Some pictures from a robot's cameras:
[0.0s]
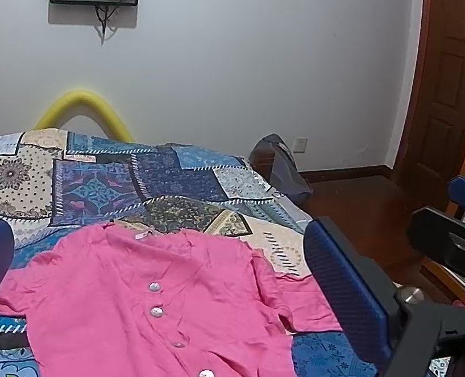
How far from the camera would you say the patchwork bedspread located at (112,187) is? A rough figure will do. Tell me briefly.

Around 0.8 m.

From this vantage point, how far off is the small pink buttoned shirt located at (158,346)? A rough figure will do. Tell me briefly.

Roughly 0.4 m.

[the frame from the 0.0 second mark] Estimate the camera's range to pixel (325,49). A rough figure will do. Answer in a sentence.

I'd say 1.9 m.

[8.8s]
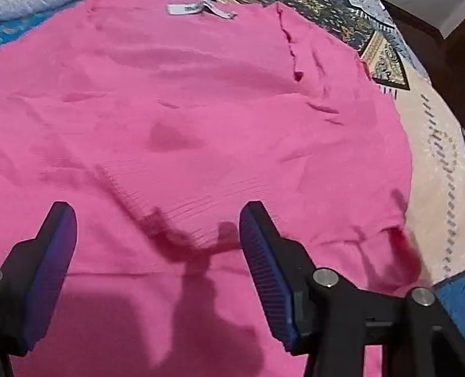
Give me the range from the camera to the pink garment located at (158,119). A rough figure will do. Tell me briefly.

0.2 m or so.

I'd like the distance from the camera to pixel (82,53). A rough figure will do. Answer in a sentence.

The camera is 0.2 m from pixel (82,53).

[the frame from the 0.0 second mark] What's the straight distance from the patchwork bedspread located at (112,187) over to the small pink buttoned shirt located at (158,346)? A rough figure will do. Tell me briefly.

Approximately 0.5 m.

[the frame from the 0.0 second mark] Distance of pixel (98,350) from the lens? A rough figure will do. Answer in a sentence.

The camera is 0.3 m from pixel (98,350).

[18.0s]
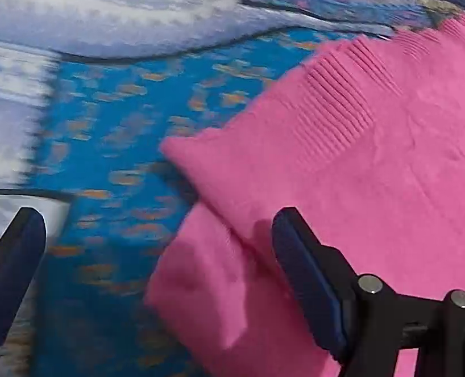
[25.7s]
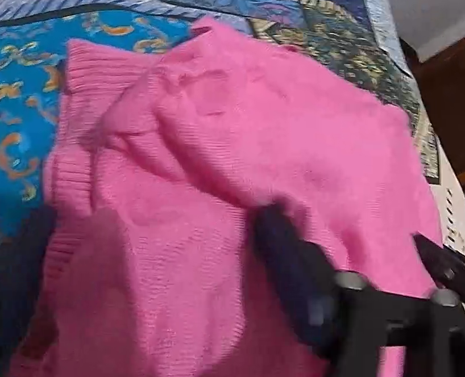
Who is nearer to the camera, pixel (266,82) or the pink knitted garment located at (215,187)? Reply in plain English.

The pink knitted garment located at (215,187), by the look of it.

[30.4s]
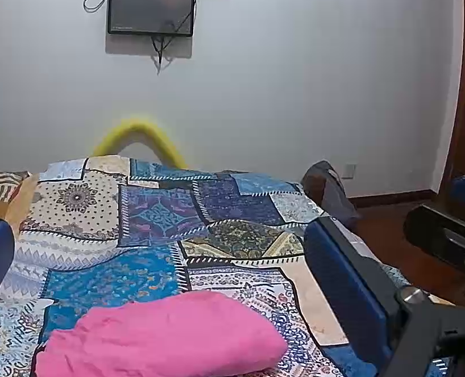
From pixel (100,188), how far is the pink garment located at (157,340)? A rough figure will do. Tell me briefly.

Just about 0.6 m.

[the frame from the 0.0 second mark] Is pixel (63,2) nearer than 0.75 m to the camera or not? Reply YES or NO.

NO.

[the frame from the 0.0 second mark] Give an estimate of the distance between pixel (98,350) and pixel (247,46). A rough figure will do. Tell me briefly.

1.7 m or so.

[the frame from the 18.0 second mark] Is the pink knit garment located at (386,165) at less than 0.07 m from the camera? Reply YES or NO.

NO.

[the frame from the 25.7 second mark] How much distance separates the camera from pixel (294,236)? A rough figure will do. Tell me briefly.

Estimated at 0.1 m.

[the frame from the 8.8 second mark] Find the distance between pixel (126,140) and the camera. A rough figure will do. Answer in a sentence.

I'd say 0.2 m.

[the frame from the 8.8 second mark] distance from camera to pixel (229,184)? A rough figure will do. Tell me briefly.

0.2 m, roughly.

